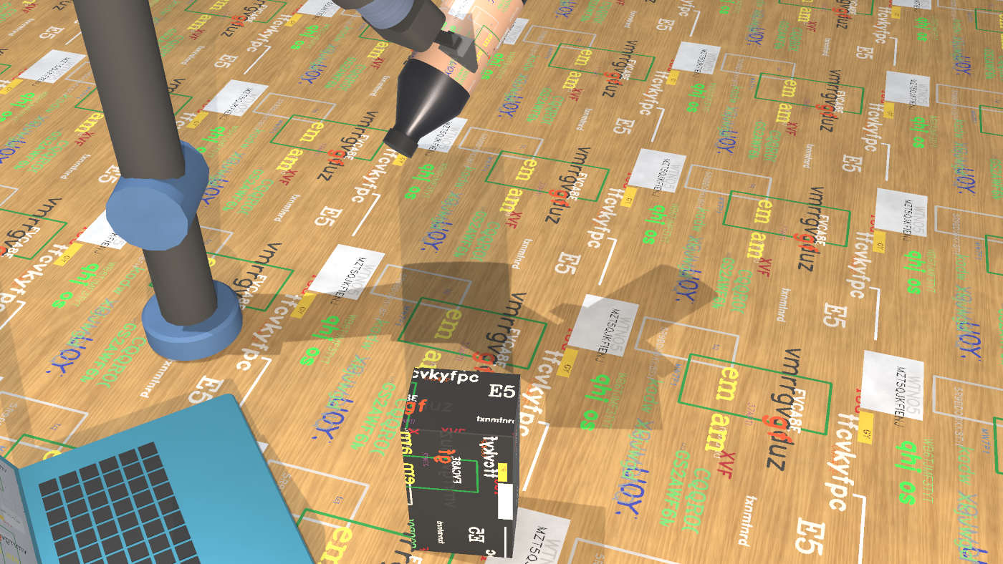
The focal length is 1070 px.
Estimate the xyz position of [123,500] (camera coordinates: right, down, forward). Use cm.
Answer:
(-35.7, 20.7, 100.8)

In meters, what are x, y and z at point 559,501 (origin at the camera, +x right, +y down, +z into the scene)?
(0.056, 0.210, 1.022)

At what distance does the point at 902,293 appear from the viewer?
1244 millimetres

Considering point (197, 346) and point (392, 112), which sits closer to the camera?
point (197, 346)

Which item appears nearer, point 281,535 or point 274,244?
point 281,535

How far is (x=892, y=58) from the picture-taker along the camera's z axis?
5.421 ft

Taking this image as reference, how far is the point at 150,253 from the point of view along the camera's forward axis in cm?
109.4

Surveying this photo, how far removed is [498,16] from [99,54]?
1.160 ft

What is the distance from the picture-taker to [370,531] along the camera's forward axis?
99.7 centimetres

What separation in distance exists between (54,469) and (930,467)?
85.8 cm

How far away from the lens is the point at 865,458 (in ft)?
3.48

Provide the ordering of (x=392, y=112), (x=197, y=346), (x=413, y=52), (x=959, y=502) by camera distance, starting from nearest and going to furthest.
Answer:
(x=413, y=52)
(x=959, y=502)
(x=197, y=346)
(x=392, y=112)

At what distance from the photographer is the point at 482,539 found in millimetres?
958

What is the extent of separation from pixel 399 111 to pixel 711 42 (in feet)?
2.90

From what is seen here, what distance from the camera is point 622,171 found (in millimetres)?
1429

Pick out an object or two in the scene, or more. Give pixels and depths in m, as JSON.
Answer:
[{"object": "box", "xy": [462, 461], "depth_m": 0.888}]

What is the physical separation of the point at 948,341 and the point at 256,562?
77.3 centimetres

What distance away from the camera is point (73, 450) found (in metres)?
1.06
